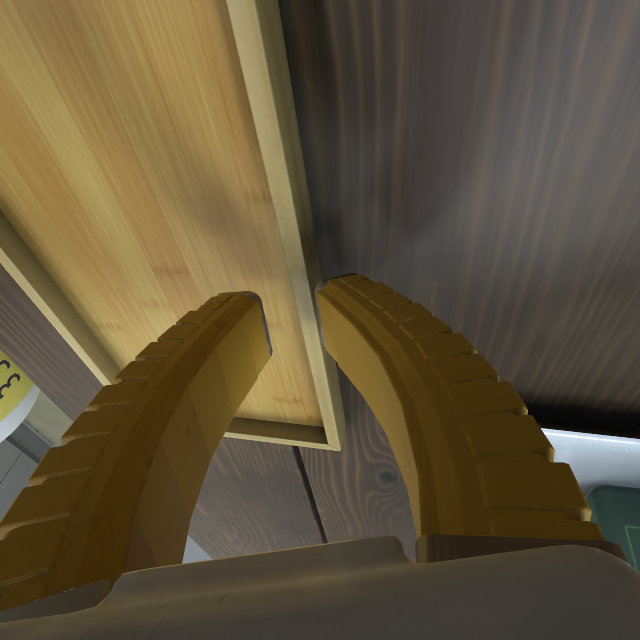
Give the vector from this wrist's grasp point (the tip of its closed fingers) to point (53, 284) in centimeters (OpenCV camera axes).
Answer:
(-12.8, -1.9, 5.8)

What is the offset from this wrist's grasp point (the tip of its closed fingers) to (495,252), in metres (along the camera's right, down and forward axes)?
(0.080, -0.027, 0.003)

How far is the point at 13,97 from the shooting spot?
0.503 ft

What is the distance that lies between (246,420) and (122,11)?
233 mm

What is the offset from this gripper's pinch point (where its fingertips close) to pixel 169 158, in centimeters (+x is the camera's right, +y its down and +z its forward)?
(-4.5, -5.9, -0.9)

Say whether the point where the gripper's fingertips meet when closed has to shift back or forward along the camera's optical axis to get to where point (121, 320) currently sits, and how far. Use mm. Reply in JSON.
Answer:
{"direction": "forward", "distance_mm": 73}

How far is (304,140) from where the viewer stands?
0.153 metres

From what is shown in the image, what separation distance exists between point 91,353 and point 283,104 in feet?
0.635

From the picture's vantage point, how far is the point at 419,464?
7.6 cm

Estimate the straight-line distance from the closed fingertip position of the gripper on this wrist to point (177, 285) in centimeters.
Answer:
7.4

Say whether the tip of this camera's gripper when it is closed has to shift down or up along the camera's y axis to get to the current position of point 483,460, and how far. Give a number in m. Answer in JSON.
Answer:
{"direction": "down", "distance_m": 0.023}

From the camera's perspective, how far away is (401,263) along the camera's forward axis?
0.184m

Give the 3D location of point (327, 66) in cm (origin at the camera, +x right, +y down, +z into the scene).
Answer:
(0.2, -7.8, 13.4)

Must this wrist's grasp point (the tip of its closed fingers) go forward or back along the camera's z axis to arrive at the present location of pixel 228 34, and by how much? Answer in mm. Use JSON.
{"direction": "back", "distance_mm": 43}

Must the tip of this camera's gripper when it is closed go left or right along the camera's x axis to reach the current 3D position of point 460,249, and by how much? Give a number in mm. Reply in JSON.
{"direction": "right", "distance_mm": 66}

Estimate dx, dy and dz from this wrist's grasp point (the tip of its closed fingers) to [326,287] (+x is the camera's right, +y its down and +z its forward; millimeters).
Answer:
(13, -12, -11)

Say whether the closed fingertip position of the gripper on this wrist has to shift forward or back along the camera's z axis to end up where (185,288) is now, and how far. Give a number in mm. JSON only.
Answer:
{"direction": "forward", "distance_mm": 43}

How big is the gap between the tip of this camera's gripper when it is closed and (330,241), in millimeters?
39

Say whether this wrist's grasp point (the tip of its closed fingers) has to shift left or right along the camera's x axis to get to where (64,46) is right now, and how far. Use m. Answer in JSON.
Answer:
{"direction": "left", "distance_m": 0.070}

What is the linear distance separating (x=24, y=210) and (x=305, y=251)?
0.130m
